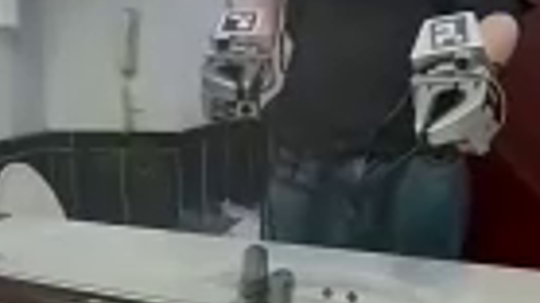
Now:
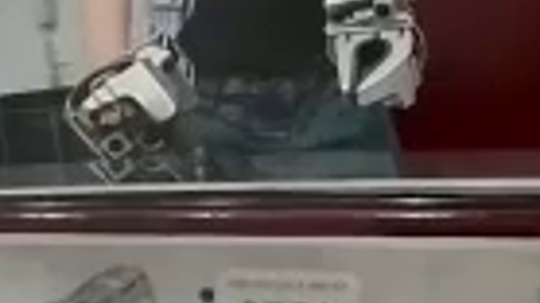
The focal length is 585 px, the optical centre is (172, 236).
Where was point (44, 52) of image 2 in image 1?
[121, 97]
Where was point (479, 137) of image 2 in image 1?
[531, 230]
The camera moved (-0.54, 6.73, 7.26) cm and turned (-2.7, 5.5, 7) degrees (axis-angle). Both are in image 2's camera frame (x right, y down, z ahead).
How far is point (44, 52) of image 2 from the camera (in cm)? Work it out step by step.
Match in image 1: (121, 97)
Lens distortion: too large to triangulate
Depth ≈ 187.1 cm
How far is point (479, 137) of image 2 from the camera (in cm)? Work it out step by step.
Match in image 1: (531, 230)
Lens distortion: too large to triangulate
Depth ≈ 145.1 cm
